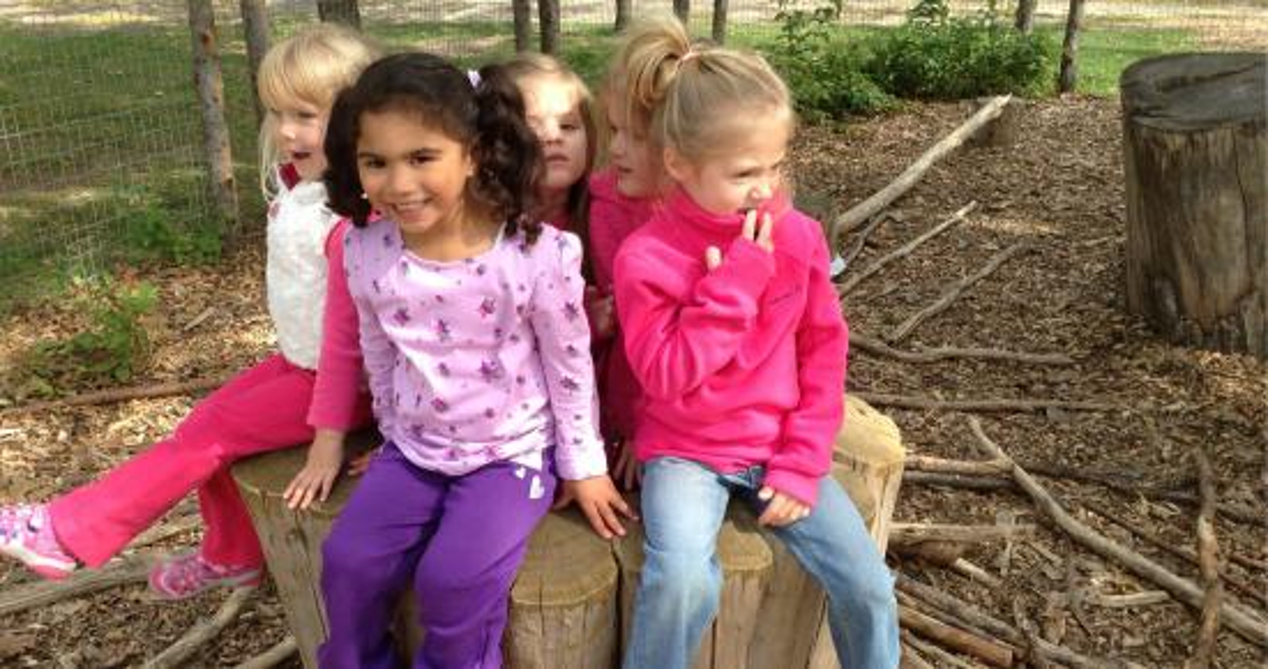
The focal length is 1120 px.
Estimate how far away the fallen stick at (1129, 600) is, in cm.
368.0
